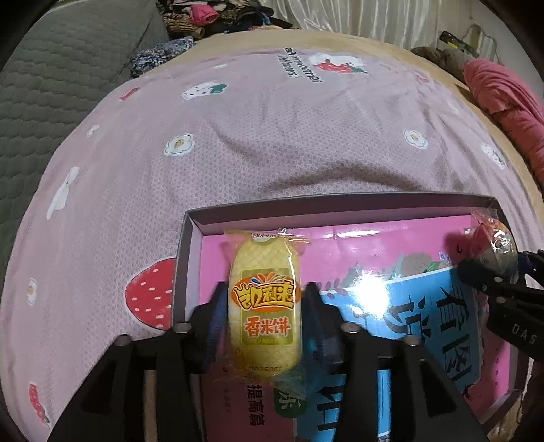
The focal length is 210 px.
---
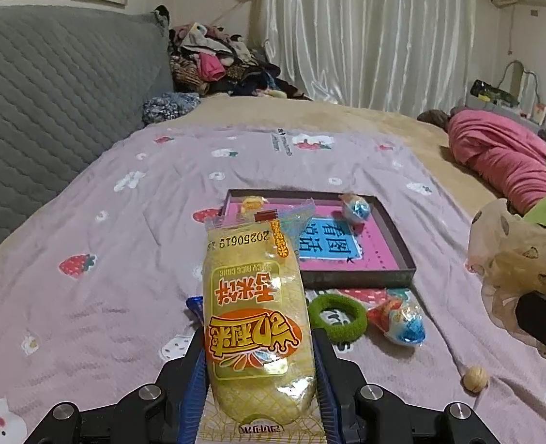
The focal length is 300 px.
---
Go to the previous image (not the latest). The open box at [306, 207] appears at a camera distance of 14 cm.
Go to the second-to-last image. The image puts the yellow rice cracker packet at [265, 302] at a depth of 10 cm.
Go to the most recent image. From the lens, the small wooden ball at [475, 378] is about 26 cm away.
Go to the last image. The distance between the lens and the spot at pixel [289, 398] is 9 cm.
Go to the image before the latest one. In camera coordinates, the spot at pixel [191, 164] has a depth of 18 cm.
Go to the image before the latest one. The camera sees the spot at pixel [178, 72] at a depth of 34 cm.
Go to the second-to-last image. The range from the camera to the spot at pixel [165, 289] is 14 cm.
